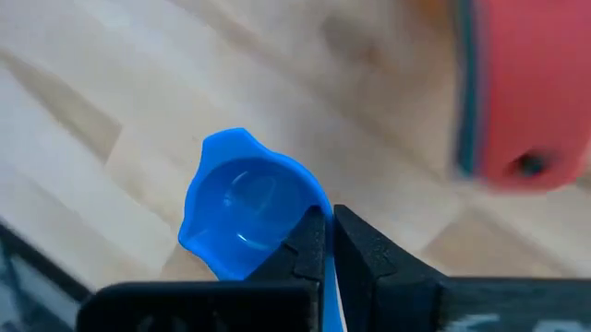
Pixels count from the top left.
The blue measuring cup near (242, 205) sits 4.9 in from the camera.
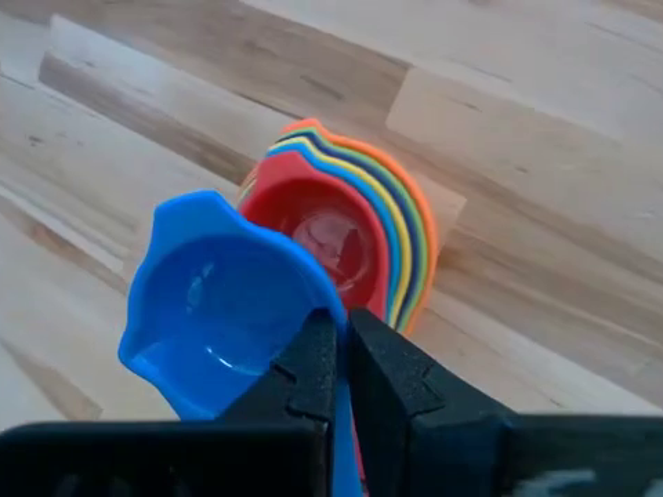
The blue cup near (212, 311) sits 4.8 in from the camera.
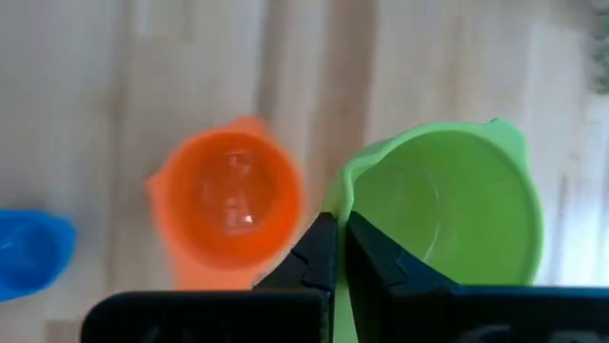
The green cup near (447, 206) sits 5.7 in from the camera.
